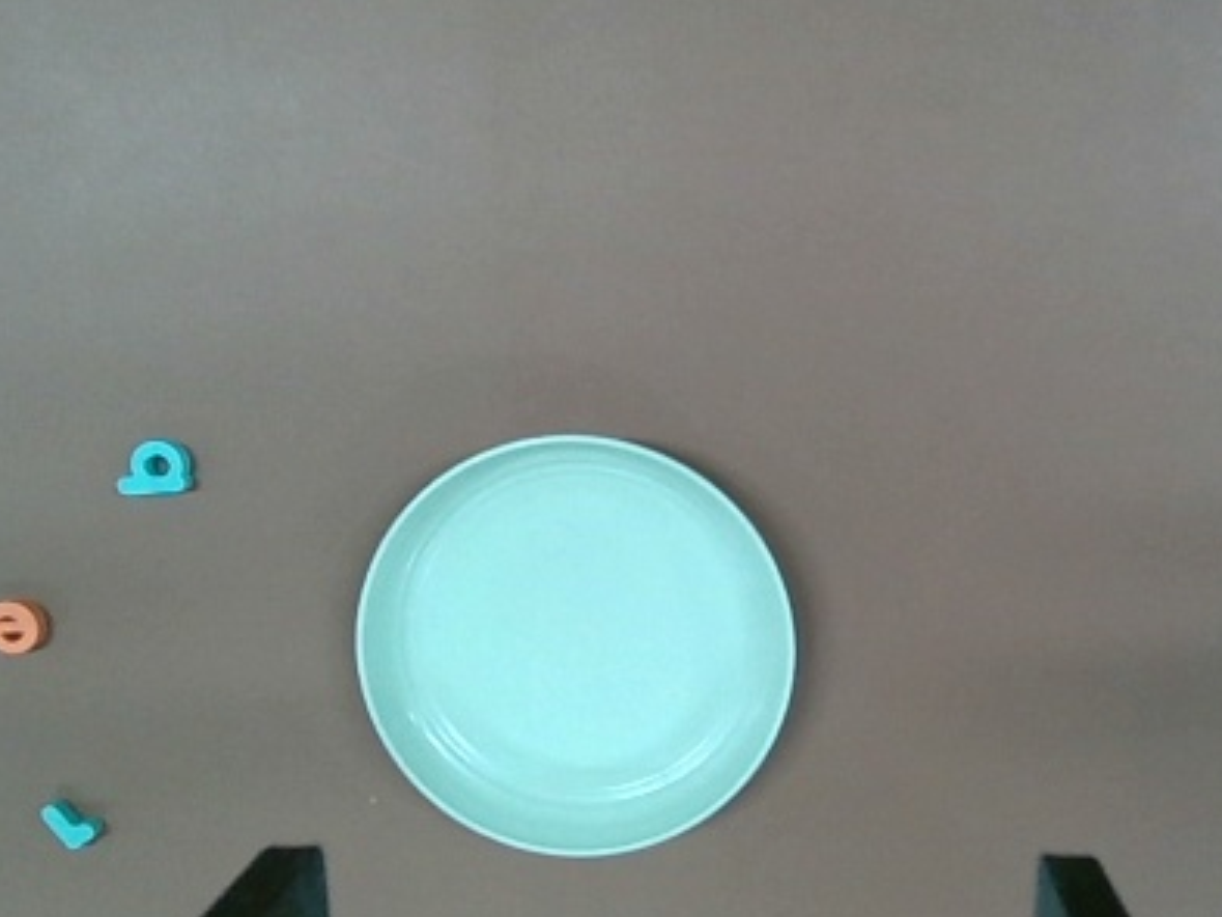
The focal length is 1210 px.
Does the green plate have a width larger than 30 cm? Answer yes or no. No
